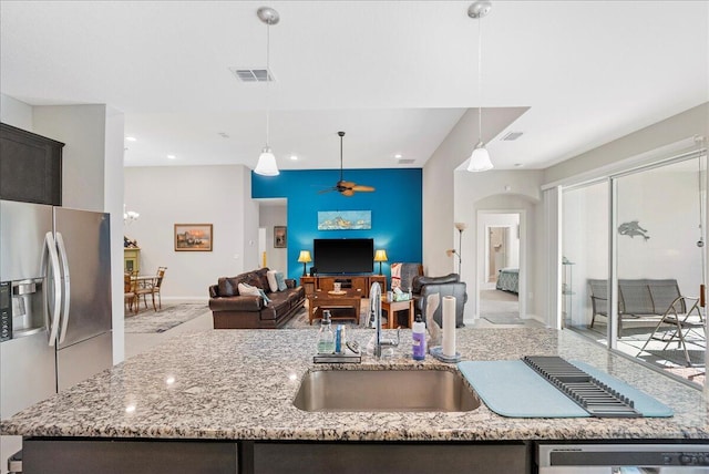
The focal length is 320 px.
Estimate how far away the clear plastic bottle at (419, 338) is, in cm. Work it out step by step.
Edge pixels: (418, 320), (419, 361)
Real size ≈ 18.7 cm
Size in the image = √((419 − 418)² + (361 − 320)²) = 41 px
Depth = focal length × real size / size in the image = 320 × 18.7 / 41 = 146.0 cm
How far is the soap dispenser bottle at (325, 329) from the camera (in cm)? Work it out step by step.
Edge pixels: (326, 309), (325, 354)
Real size ≈ 21.6 cm
Size in the image = √((326 − 325)² + (354 − 309)²) = 45 px
Depth = focal length × real size / size in the image = 320 × 21.6 / 45 = 153.6 cm
